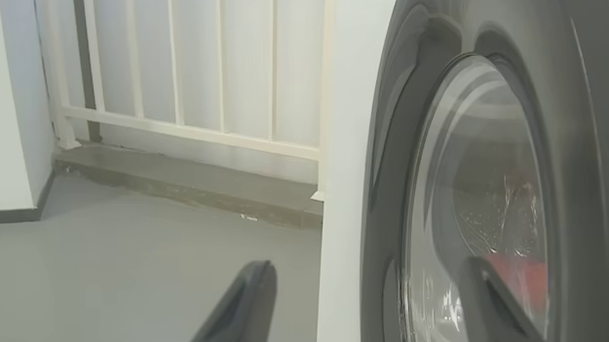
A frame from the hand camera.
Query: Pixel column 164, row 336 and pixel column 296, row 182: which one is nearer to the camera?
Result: Pixel column 164, row 336
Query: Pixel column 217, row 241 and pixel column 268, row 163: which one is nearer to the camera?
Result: Pixel column 217, row 241
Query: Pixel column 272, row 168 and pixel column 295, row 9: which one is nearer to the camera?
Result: Pixel column 295, row 9
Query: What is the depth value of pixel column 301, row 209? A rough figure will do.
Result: Approximately 5 feet
